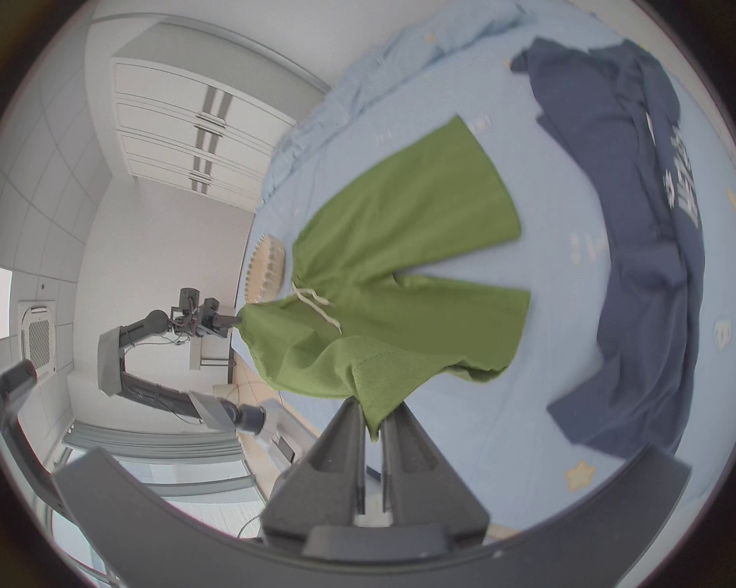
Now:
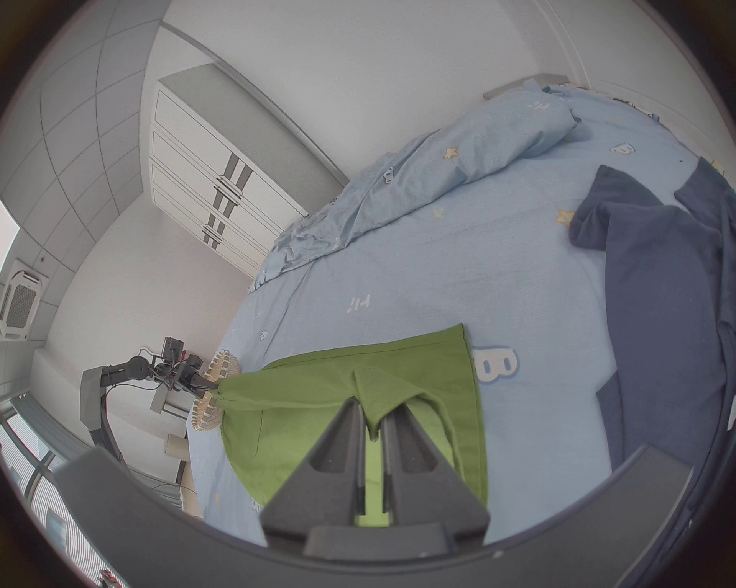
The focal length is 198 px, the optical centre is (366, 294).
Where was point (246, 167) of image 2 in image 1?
[226, 94]
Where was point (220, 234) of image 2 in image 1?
[208, 175]
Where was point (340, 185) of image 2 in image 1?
[323, 91]
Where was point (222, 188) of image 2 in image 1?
[203, 124]
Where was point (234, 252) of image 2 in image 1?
[227, 189]
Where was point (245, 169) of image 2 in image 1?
[225, 96]
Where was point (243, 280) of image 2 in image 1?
[243, 213]
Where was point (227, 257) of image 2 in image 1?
[220, 198]
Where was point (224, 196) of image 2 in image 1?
[207, 132]
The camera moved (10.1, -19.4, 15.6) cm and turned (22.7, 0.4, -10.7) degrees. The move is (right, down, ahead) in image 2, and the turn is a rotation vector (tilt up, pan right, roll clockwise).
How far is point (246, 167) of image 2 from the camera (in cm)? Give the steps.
Match in image 1: (226, 94)
Lens distortion: too large to triangulate
Estimated depth ≈ 99.7 cm
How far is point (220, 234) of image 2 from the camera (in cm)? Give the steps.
Match in image 1: (208, 175)
Lens distortion: too large to triangulate
Estimated depth ≈ 170.2 cm
